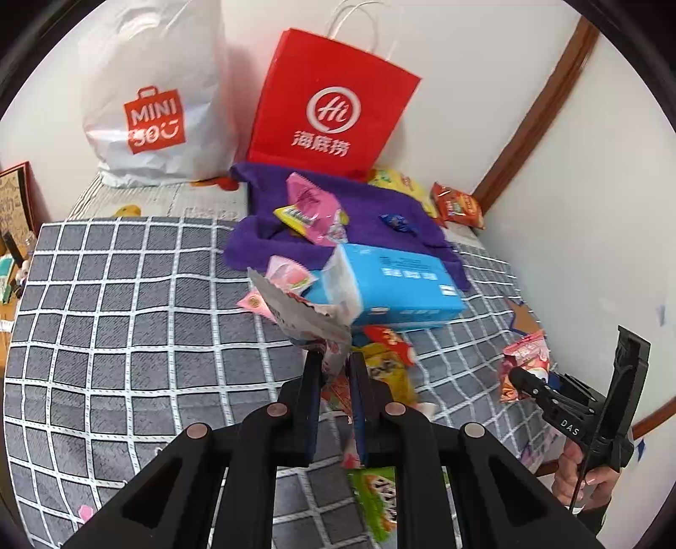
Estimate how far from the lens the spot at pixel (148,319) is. 193 millimetres
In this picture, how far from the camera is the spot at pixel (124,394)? 146 millimetres
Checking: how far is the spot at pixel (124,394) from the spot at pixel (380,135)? 499 millimetres
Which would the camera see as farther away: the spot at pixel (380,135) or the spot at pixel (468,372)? the spot at pixel (380,135)
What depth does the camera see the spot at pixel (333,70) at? 277 millimetres
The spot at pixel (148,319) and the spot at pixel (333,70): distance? 400 millimetres
